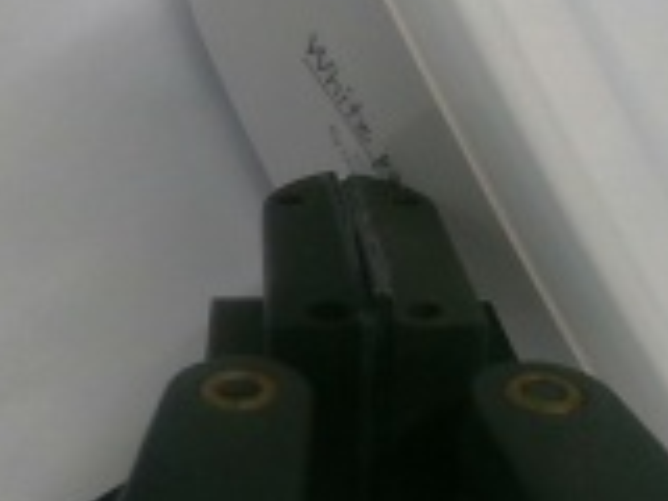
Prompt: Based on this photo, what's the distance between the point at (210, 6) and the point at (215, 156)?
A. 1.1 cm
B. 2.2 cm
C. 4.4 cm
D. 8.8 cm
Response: B

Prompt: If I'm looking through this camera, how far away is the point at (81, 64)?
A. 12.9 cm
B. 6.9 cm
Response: A

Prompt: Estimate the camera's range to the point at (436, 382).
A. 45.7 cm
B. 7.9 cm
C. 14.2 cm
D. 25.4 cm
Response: B

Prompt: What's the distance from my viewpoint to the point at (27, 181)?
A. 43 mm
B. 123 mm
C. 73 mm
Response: B

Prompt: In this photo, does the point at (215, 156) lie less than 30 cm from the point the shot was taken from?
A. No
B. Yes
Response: B

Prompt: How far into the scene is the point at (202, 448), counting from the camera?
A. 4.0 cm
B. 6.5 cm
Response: B

